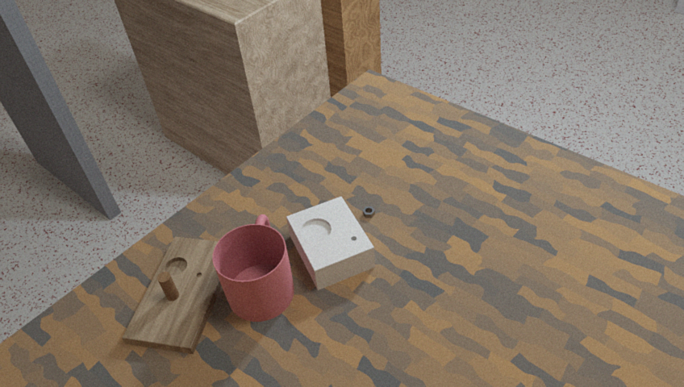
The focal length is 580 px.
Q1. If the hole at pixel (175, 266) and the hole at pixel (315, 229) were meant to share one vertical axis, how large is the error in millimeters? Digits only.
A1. 160

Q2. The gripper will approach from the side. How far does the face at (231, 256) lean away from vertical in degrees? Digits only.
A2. 1

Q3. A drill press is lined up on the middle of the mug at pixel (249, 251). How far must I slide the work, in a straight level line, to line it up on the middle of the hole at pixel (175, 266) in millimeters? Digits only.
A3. 103

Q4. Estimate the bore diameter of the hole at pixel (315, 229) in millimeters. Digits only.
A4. 34

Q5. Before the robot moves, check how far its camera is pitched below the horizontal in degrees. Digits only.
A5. 45

